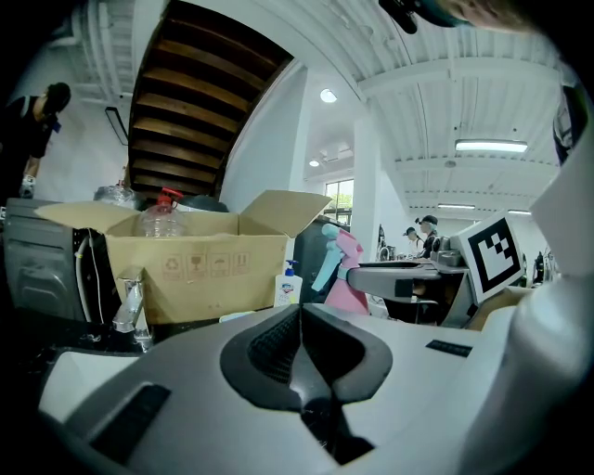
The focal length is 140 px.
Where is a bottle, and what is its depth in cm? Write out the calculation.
Position in the image: (288, 288)
Opposite edges: (276, 283), (301, 284)
Span in the image = sqrt((301 - 276)**2 + (284 - 283)**2) = 25 px
True span ~ 8.3 cm
Depth = focal length * true span / span in the image = 140 * 8.3 / 25 = 46.5 cm
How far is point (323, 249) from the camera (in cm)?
117.6
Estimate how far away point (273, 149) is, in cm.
96.6
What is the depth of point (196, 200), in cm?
98.1
